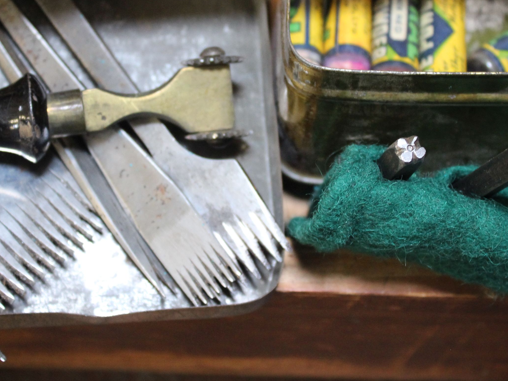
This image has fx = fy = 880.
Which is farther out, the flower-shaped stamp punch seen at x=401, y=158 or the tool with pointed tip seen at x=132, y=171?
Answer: tool with pointed tip
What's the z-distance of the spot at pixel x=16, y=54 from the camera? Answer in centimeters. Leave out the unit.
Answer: 28.3
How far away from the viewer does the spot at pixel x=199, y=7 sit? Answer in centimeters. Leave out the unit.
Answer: 30.3
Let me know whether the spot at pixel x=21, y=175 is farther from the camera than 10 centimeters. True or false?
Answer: true
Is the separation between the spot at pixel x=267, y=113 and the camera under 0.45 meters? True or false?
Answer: true
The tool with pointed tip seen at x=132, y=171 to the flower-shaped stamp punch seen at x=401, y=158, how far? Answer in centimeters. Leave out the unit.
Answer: 8.6
